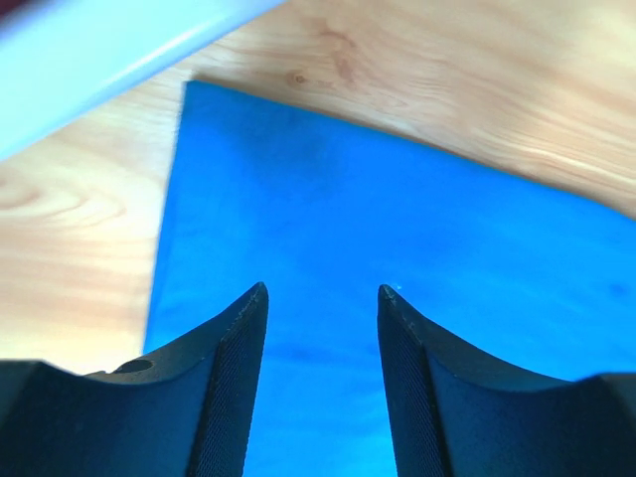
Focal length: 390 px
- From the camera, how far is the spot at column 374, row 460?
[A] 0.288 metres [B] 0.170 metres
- [A]
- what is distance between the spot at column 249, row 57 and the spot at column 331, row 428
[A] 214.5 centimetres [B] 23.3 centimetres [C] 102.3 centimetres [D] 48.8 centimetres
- [B]
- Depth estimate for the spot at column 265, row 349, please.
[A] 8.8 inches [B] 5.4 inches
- [A]
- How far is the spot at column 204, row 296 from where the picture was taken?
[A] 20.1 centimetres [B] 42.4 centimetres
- [A]
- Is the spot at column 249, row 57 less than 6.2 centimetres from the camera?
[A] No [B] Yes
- [A]
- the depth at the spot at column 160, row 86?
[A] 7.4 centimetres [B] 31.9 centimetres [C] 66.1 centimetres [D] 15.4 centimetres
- [D]
